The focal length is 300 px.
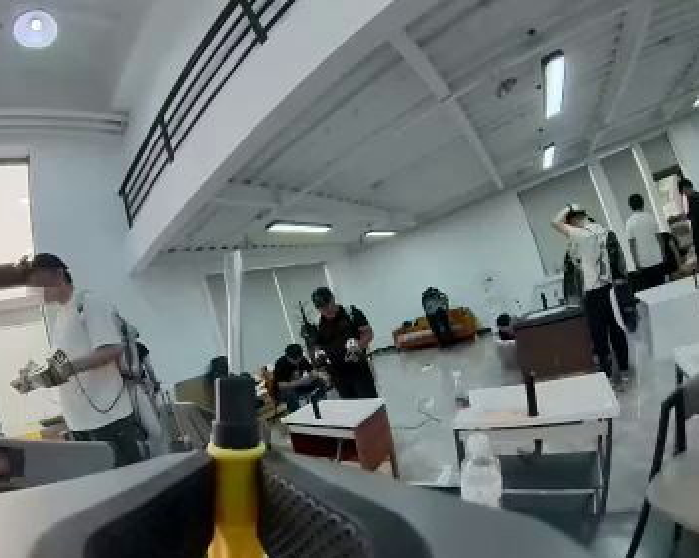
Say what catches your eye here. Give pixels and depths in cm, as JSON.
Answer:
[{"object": "screwdriver", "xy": [234, 535], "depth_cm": 7.8}]

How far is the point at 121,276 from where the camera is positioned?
332.0 cm

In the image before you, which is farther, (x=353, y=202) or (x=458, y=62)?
(x=353, y=202)

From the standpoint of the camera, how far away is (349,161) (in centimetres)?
306.3

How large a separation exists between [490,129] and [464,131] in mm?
803

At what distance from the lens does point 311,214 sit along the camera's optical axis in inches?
179.29

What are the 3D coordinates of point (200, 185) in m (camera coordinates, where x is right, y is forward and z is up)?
(-1.159, 2.190, 0.804)

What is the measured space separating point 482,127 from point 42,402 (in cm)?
641.2

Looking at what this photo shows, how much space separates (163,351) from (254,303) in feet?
6.547

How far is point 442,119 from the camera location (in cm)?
307.1

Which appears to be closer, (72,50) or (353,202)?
(72,50)

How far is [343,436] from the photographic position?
1.714m

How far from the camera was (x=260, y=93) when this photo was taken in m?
1.751

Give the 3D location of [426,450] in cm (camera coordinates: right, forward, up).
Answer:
(78.6, 260.1, -152.3)

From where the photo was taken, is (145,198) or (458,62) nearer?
(458,62)

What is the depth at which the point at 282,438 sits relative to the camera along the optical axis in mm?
3317

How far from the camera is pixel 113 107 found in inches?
125.37

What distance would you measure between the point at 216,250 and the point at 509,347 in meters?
4.635
